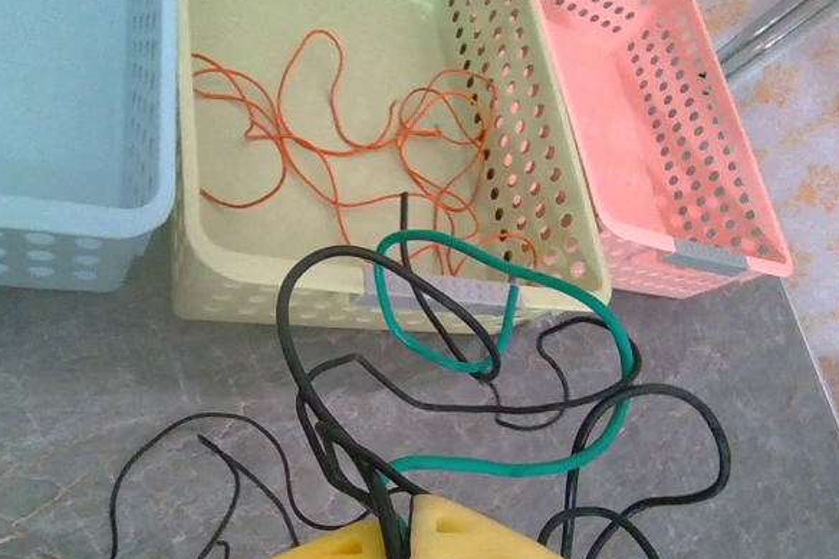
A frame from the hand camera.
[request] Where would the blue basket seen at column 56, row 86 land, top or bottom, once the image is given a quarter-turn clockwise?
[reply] Top.
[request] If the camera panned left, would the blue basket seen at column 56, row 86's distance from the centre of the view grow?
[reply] No.
